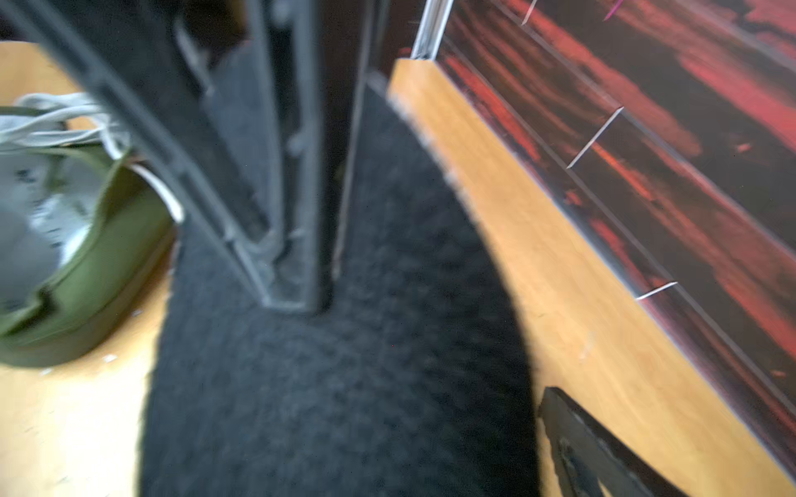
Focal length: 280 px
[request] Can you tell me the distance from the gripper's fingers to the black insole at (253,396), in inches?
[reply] 2.1
